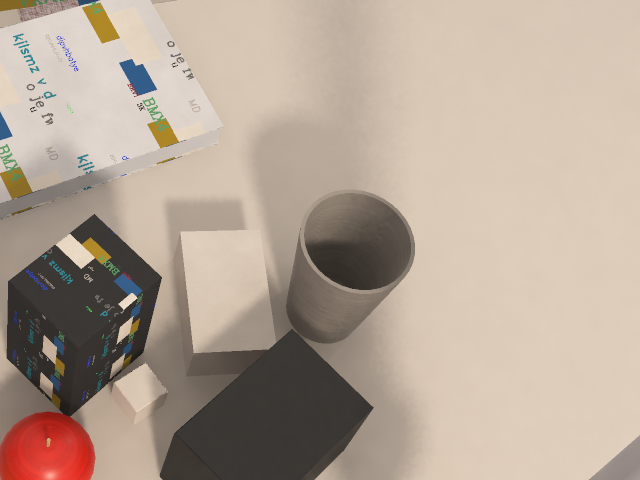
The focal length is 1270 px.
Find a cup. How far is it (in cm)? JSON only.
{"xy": [351, 258], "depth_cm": 98.8}
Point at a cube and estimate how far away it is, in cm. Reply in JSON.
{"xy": [139, 393], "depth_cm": 90.7}
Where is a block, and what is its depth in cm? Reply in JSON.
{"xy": [222, 301], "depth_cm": 93.9}
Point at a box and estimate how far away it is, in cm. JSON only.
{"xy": [270, 421], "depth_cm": 85.2}
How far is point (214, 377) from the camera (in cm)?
95.6
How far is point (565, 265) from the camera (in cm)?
107.6
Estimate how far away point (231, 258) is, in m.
0.96
